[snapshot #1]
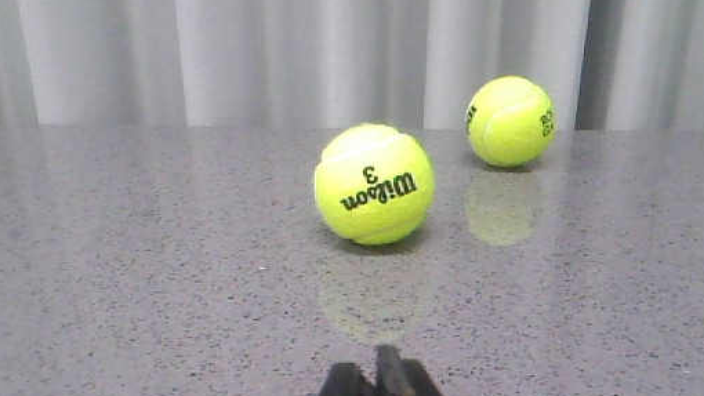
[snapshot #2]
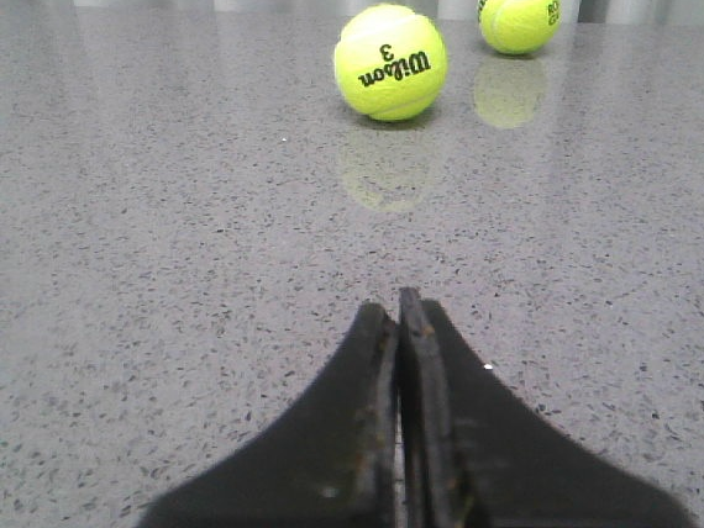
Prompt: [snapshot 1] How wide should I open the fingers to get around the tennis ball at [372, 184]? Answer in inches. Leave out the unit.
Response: 2.5

